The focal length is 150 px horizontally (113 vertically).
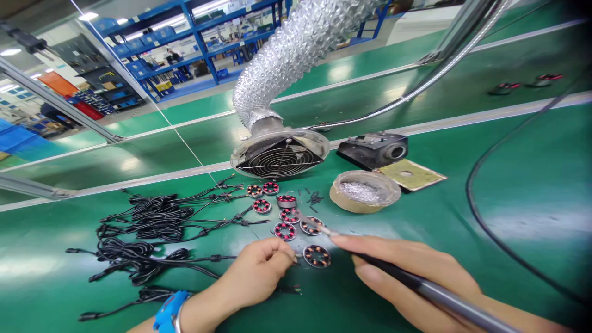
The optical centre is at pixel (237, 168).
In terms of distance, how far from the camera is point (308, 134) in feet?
0.72

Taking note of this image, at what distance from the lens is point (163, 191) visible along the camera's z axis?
435 mm

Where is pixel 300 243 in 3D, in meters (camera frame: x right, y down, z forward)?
(0.104, 0.165, 0.245)

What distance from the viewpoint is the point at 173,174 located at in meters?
0.47

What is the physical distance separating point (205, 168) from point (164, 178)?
13.9cm

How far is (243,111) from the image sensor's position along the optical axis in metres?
0.34

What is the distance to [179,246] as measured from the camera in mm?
325

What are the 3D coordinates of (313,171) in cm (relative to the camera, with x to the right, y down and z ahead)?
(17.5, 0.9, 34.0)

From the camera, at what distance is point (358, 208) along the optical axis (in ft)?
0.79

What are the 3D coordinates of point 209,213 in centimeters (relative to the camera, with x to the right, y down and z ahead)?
(-6.5, 13.2, 33.2)

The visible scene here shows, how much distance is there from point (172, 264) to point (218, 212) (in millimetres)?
137

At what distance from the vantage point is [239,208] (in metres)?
0.32

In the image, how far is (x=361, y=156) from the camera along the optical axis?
1.108ft

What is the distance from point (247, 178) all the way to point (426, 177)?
1.083 ft

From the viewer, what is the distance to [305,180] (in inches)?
12.98
